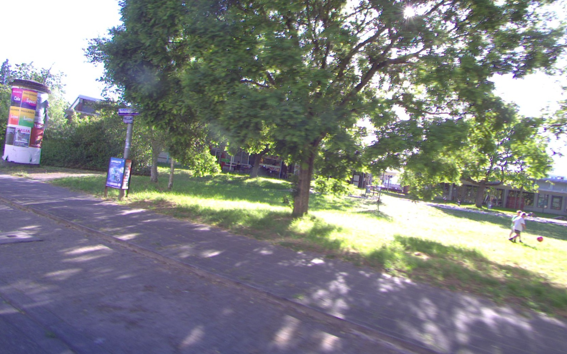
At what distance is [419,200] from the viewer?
10979 mm

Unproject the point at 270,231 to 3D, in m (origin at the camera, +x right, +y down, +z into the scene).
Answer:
(-0.31, 1.21, 7.72)

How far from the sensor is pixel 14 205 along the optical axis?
27.9 ft

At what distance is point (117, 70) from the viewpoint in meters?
8.24

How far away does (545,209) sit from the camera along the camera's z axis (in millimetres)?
45712

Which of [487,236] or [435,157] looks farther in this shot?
[487,236]

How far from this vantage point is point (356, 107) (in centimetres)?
600

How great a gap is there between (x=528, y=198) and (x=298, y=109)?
177 feet

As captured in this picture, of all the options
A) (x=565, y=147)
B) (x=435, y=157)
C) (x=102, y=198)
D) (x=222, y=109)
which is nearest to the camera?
(x=435, y=157)

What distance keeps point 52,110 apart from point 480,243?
23999 millimetres

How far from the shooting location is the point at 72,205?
9.03m

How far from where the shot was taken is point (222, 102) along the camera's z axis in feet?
19.7

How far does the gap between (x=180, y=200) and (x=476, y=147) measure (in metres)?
10.0

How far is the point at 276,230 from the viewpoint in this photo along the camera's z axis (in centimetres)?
786

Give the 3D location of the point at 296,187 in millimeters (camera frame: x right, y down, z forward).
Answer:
(397, 293, 9798)

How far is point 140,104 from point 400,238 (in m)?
7.65

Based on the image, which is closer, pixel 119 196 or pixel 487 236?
pixel 119 196

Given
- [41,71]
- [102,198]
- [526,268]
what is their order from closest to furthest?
[526,268] → [102,198] → [41,71]

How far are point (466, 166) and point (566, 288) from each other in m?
6.33

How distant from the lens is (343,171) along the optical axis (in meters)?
9.90

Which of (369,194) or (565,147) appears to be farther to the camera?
(369,194)

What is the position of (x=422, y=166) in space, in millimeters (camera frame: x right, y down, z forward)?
(2317, -174, 5516)

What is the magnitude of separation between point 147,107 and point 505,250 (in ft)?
34.9
